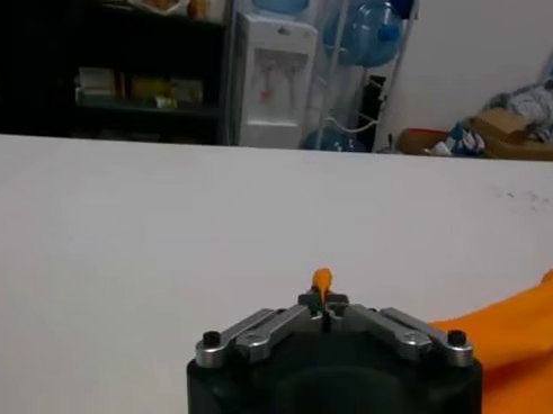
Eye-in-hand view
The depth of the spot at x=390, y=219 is 48.9 centimeters.
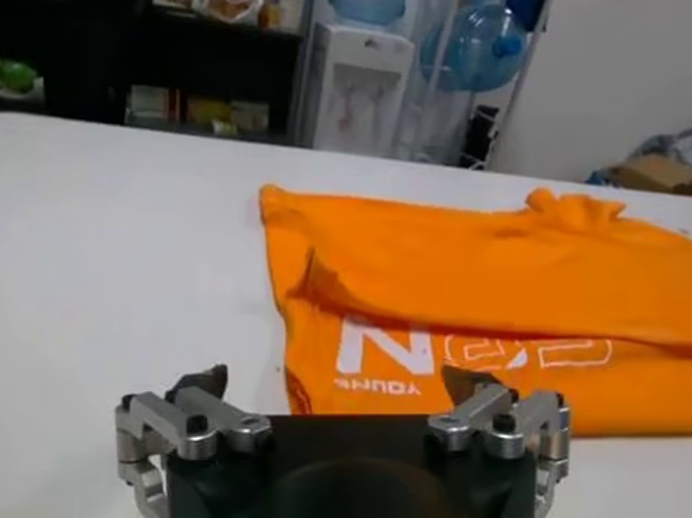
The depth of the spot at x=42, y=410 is 20.6 centimeters.
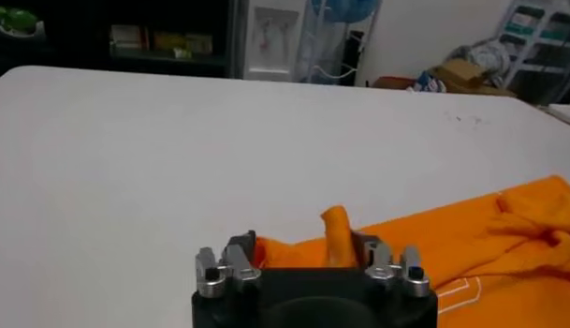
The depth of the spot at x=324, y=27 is 200.4 centimeters.
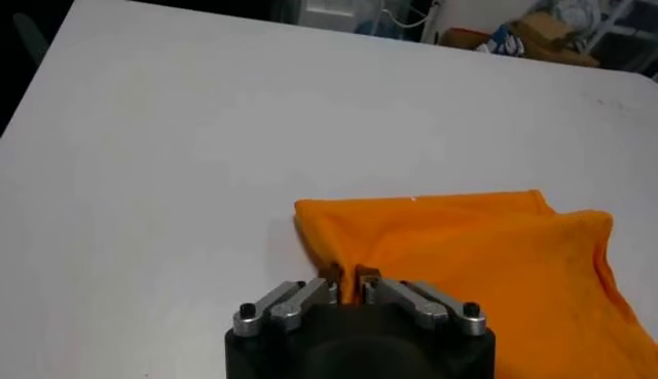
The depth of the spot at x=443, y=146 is 39.7 centimeters.
